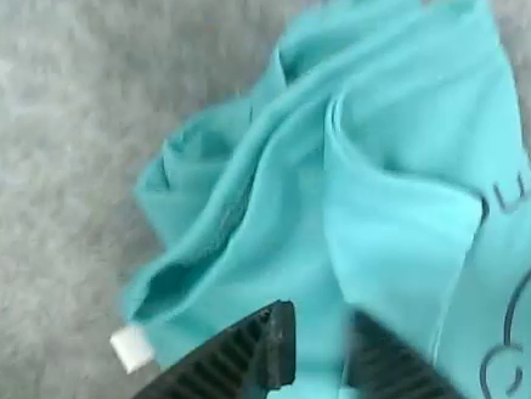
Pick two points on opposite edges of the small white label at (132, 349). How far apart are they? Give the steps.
Real size ≈ 1.8 cm
Opposite edges: (121, 328), (142, 366)
Size in the image = √((142 − 121)² + (366 − 328)²) = 43 px
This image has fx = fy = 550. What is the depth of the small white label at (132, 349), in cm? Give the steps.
Distance = focal length × real size / size in the image = 550 × 1.8 / 43 = 23.0 cm
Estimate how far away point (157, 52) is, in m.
0.21
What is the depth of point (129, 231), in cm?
21.7
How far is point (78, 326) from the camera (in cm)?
22.0
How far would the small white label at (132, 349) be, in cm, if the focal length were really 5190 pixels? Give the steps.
Distance = focal length × real size / size in the image = 5190 × 1.8 / 43 = 217.3 cm
